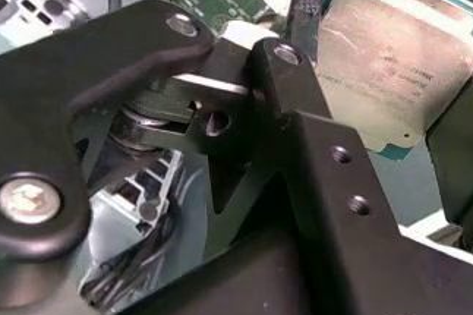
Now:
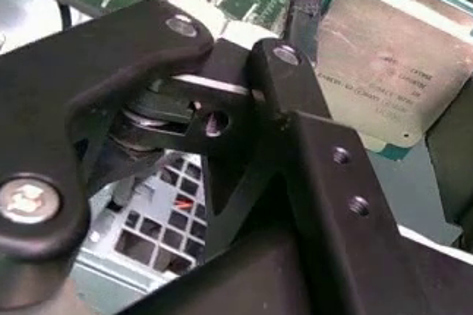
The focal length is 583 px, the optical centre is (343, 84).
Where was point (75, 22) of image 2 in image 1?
out of view
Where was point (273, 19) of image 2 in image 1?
out of view
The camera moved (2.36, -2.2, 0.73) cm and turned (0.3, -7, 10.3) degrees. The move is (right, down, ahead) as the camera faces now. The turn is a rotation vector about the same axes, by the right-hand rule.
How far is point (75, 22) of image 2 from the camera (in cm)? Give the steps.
In image 1: out of view, so can't triangulate
Estimated depth ≈ 30.8 cm
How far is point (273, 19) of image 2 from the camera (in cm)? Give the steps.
In image 1: out of view, so can't triangulate
Estimated depth ≈ 29.6 cm
